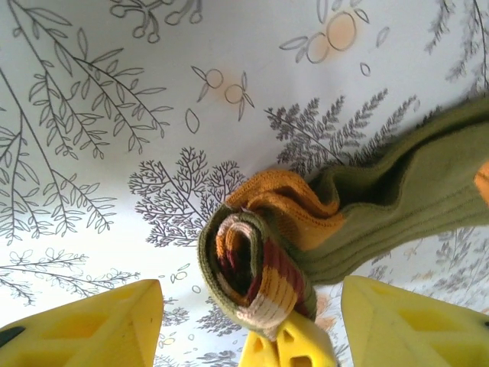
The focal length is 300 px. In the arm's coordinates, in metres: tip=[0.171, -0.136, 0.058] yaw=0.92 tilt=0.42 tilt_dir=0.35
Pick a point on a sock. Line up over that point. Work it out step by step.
Sock: at (284, 236)
Going straight down, the gripper lands at: (222, 224)
Gap right in the picture ≈ 0.028 m
Gap up in the picture ≈ -0.018 m
Picture right, in the arm's axes = (cos(yaw), sin(yaw)) = (cos(0.92), sin(0.92)) = (0.606, 0.796)
Picture up, in the arm's axes = (-sin(yaw), cos(yaw)) = (-0.796, 0.606)
Move = gap right × picture right + gap up × picture up = 0.028 × (0.606, 0.796) + (-0.018) × (-0.796, 0.606) = (0.031, 0.011) m
New position = tip + move = (0.171, -0.136) + (0.031, 0.011) = (0.202, -0.125) m
Distance to move = √(0.031² + 0.011²) = 0.033 m
Lined up to begin with (within 0.02 m)? 0.033 ≥ 0.02, so no
